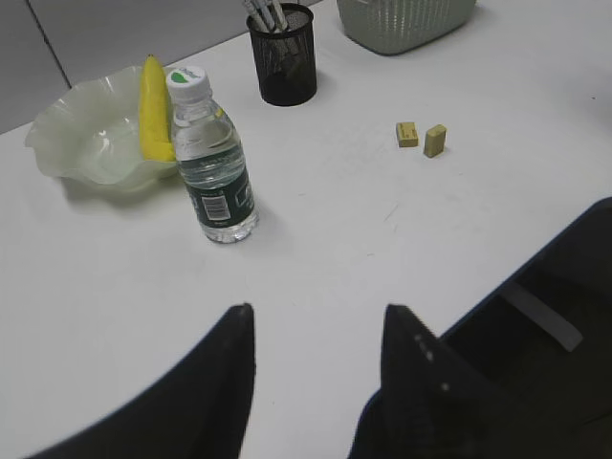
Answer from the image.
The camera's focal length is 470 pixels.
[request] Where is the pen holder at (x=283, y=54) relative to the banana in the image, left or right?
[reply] Right
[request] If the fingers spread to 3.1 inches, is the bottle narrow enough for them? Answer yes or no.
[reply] Yes
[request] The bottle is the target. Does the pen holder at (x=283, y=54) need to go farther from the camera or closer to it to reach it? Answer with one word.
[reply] Closer
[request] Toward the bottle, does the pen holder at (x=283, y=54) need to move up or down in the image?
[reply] Down
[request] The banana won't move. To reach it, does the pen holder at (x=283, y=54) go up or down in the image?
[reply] Down
